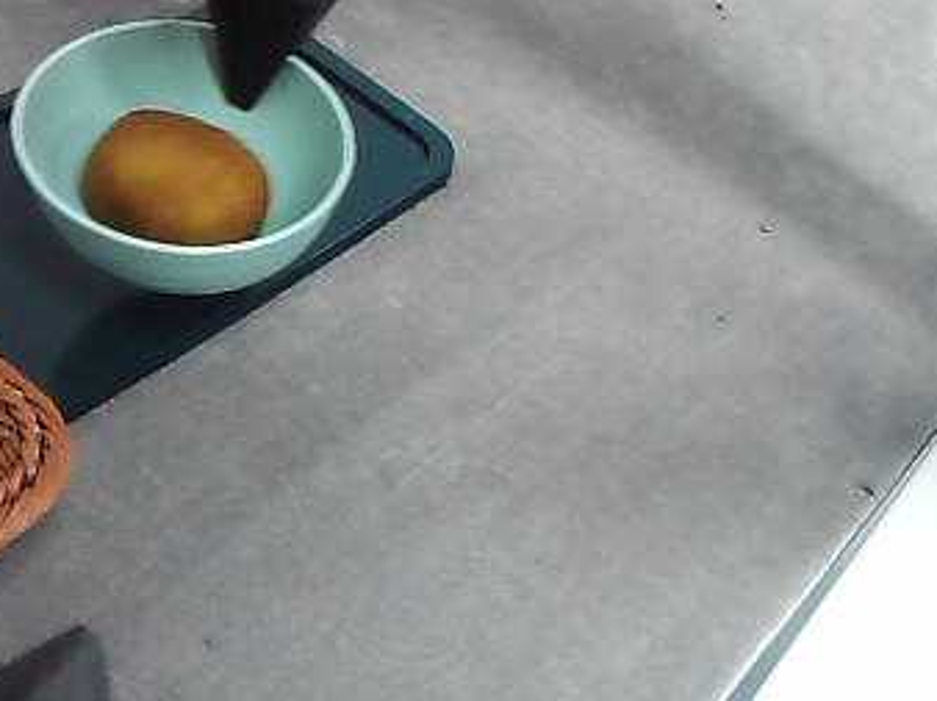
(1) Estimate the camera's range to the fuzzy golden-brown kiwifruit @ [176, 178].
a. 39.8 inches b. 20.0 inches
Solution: b
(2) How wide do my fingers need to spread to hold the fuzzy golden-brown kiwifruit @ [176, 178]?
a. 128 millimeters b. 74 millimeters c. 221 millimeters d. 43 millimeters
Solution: b
